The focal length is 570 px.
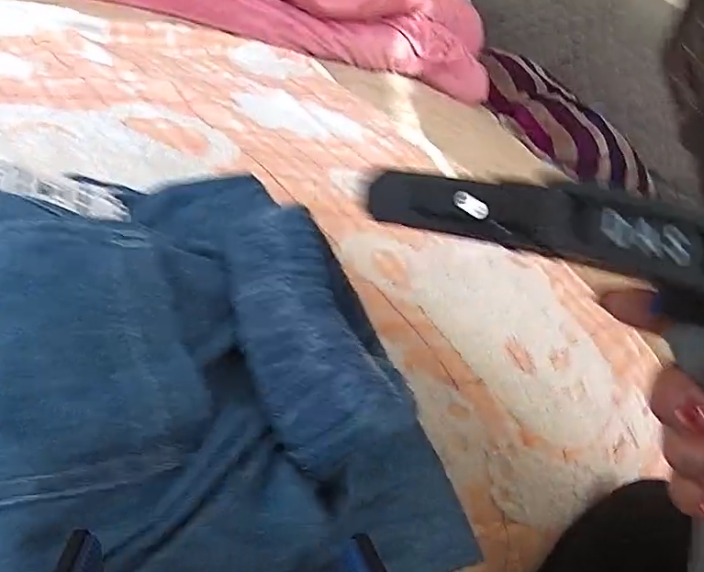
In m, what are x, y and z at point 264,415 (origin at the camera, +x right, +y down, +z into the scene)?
(-0.024, 0.036, 0.152)

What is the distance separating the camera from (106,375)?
142 mm

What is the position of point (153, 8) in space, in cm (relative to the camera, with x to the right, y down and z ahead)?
(-26.9, -43.9, 75.4)

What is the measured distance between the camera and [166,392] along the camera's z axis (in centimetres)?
14.5

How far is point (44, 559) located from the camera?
104mm

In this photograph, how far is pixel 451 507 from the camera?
0.215 meters

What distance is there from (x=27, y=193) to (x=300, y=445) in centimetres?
14.9

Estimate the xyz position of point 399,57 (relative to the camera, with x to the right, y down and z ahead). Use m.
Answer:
(0.112, -0.451, 1.050)

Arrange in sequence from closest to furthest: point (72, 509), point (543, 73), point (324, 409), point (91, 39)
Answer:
point (72, 509)
point (324, 409)
point (91, 39)
point (543, 73)

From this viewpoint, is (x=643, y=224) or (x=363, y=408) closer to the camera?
(x=643, y=224)

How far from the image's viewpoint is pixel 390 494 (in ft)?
0.664

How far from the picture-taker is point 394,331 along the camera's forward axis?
1.003ft

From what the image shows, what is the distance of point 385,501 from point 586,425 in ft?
0.689

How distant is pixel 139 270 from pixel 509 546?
0.706 feet

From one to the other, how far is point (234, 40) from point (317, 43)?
0.270 m

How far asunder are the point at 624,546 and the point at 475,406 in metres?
0.111

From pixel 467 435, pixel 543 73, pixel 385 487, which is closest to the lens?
pixel 385 487

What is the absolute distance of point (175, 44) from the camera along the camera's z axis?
23.44 inches

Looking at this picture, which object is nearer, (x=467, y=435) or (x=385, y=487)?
(x=385, y=487)

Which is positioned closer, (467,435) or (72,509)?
(72,509)

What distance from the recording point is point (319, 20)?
2.937ft

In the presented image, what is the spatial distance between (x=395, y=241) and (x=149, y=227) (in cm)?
19.9

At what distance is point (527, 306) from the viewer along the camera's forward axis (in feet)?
1.395
